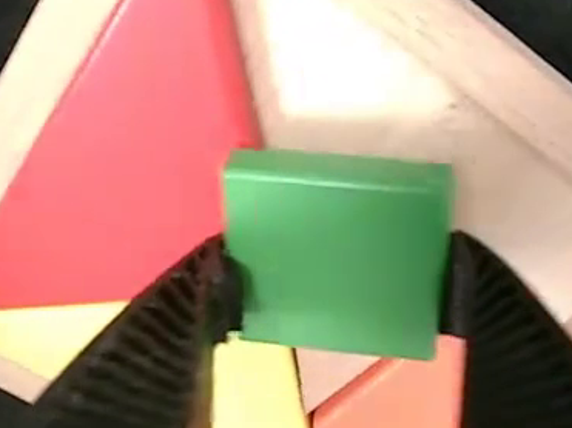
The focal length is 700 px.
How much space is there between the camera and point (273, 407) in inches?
6.37

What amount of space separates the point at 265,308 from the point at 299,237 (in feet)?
0.057

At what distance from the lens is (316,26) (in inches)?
4.51

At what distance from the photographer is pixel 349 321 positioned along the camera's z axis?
12.9 cm

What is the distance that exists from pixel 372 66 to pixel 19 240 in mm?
75

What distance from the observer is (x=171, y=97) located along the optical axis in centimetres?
12.0

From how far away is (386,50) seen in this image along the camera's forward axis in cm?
11.6

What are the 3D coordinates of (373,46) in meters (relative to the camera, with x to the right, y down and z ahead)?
(0.015, -0.028, 0.115)

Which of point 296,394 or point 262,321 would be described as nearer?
point 262,321

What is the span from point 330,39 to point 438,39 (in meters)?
0.018

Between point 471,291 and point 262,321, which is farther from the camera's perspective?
point 262,321

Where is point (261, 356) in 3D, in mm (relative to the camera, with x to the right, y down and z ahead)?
(-5, 30, 153)

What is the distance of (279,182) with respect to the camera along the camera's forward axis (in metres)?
0.114

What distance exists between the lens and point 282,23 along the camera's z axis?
4.52 inches

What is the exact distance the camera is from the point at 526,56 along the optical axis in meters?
0.109

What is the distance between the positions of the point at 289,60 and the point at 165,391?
0.057 meters

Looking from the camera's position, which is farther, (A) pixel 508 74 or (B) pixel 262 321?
(B) pixel 262 321
